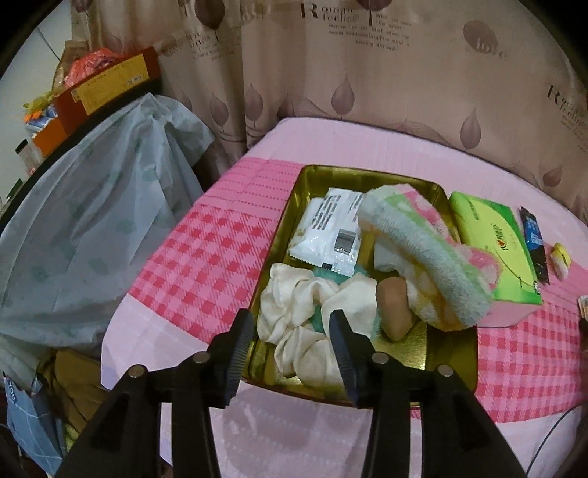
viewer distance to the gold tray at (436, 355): 15.2 cm
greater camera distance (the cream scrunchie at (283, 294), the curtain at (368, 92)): the curtain
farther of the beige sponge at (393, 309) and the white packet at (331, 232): the white packet
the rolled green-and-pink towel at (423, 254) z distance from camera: 12.5 cm
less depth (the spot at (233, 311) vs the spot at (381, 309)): the spot at (381, 309)
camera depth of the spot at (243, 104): 45.6 cm
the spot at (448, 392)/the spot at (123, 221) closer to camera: the spot at (448, 392)
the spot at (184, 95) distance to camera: 53.6 cm
